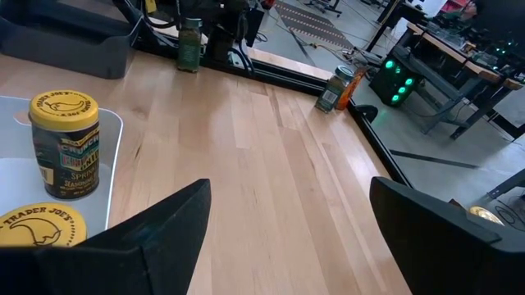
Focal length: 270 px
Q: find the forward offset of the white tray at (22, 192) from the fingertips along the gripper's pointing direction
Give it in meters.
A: 0.141 m.
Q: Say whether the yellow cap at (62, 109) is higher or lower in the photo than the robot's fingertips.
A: Higher.
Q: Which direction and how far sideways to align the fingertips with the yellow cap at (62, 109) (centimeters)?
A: Left 18.1 cm.
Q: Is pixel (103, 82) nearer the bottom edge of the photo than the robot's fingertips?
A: No.
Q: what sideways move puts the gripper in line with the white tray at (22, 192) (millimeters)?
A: Left 255 mm.
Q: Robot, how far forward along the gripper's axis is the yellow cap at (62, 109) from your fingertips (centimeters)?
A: 12.7 cm.
